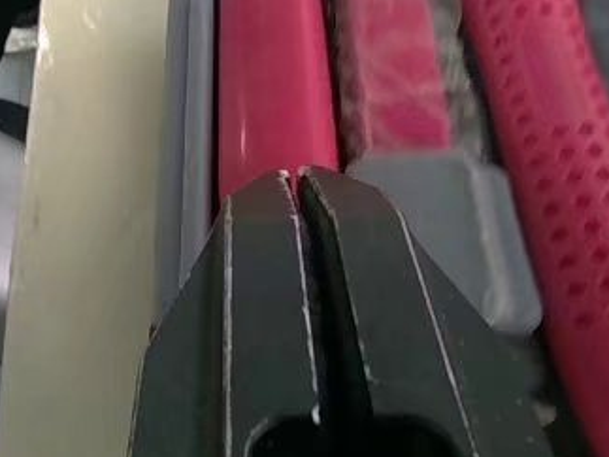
When the smooth red handle at (x=276, y=76) and point (x=287, y=352) are compared by camera distance, the farther is the smooth red handle at (x=276, y=76).
In camera coordinates, point (x=387, y=80) has a depth of 5.2 inches.
Point (x=102, y=380) sits 4.9 inches from the camera.
